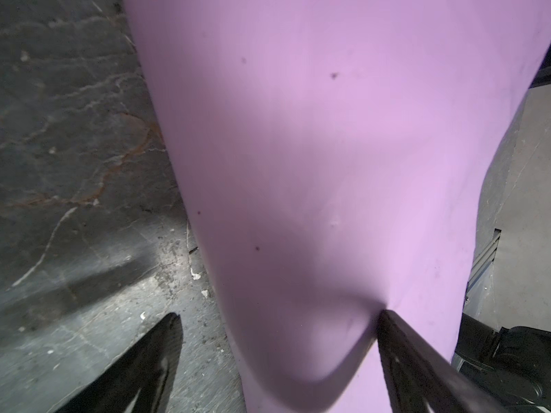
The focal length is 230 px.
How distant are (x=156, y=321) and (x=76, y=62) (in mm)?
110

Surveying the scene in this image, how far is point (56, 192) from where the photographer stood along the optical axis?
8.7 cm

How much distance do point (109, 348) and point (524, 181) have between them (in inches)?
29.62

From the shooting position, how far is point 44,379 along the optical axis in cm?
10.1

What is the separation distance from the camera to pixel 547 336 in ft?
1.053

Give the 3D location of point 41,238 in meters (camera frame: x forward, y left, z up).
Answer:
(0.088, 0.087, -0.011)

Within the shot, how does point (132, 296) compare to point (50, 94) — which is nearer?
point (50, 94)

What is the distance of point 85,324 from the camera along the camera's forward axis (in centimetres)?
10.4

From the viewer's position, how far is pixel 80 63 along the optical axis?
0.081 m

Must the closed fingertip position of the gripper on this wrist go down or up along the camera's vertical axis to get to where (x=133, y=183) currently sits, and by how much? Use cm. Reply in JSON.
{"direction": "up", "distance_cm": 5.6}

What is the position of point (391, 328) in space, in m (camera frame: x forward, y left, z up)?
(0.084, -0.042, -0.041)

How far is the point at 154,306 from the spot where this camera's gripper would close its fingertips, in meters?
0.065

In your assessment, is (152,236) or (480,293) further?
(480,293)

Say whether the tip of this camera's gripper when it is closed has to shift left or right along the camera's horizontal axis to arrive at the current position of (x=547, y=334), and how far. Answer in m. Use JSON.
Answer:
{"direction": "right", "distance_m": 0.380}

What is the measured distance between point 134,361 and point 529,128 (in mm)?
727

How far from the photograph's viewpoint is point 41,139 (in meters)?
0.081

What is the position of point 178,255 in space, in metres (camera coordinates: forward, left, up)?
(0.119, 0.049, -0.023)

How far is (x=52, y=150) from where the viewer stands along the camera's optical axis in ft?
0.272

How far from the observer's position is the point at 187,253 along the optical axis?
0.121 metres

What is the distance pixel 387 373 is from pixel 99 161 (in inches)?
5.24

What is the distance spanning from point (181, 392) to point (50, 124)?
0.473 feet

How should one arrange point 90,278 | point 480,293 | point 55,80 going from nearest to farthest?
1. point 55,80
2. point 90,278
3. point 480,293

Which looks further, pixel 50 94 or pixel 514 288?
pixel 514 288

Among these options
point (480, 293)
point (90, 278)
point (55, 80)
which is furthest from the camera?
point (480, 293)

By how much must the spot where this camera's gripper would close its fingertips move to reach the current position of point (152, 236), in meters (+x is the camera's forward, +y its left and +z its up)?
(0.013, 0.058, 0.034)

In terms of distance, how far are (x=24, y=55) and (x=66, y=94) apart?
1.3cm

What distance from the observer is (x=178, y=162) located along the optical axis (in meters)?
0.102
